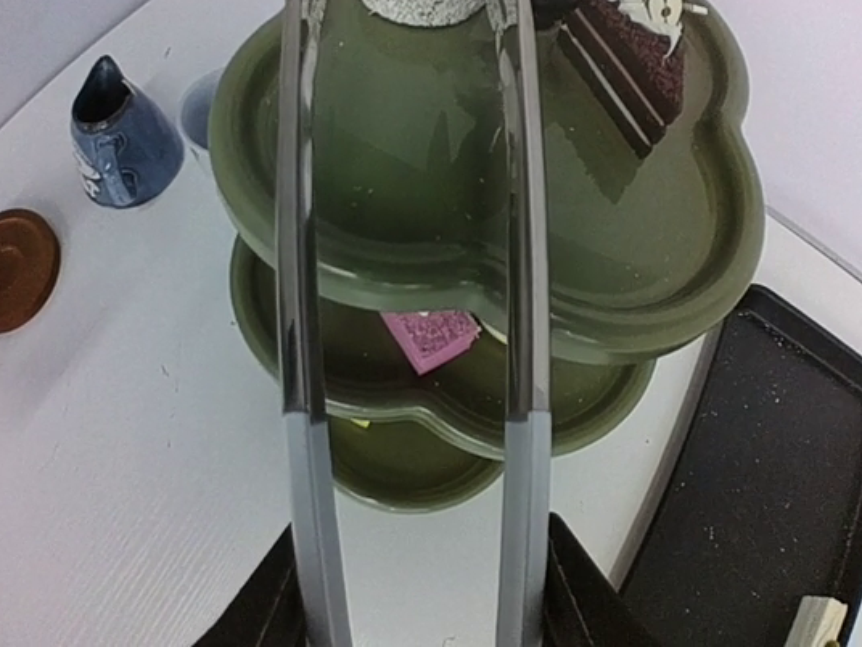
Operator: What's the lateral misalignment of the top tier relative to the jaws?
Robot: right 7.3 centimeters
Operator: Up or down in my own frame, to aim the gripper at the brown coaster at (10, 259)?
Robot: down
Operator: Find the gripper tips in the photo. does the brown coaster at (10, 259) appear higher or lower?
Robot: higher
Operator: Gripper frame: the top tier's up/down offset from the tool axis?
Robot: up 2.4 centimeters
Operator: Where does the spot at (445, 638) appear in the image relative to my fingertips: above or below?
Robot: below
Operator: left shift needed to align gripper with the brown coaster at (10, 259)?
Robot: yes
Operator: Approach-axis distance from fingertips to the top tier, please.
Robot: 9.1 centimeters
